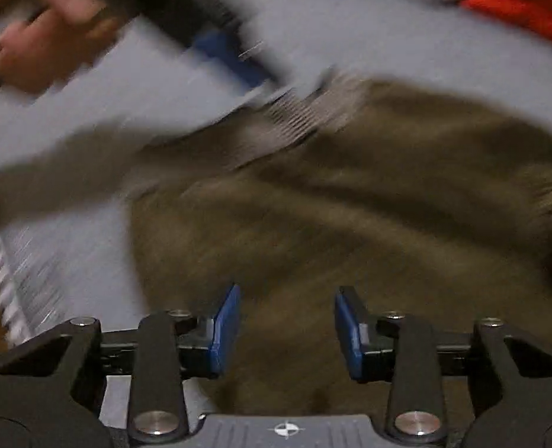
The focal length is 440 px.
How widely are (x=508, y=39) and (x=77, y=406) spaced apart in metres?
0.900

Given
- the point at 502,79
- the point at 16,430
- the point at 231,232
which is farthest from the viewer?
the point at 502,79

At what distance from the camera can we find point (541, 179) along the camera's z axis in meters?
0.273

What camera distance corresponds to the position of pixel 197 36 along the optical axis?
0.265 metres

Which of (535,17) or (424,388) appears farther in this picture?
(535,17)

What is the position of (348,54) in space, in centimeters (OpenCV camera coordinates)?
(10.2, -23.7, 58.5)

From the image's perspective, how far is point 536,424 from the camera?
0.053m

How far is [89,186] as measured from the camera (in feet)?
1.128

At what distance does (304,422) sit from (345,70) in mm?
541

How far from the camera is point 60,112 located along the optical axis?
0.444 meters

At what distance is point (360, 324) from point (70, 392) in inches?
2.62

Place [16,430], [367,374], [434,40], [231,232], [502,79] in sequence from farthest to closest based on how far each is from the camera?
[434,40]
[502,79]
[231,232]
[367,374]
[16,430]

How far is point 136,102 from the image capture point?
46.4cm

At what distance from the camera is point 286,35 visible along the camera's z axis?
2.082 ft

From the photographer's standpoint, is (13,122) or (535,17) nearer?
(13,122)

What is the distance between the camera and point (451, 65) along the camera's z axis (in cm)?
58.0

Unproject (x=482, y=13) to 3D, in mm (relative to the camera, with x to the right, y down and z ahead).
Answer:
(439, -442, 790)

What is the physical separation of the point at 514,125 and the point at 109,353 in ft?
1.067

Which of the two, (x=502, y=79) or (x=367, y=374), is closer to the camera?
(x=367, y=374)

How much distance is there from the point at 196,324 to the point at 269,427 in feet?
0.160

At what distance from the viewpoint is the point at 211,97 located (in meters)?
0.473

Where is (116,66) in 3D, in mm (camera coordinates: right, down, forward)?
(-214, -207, 538)

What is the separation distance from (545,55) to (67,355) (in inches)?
34.24
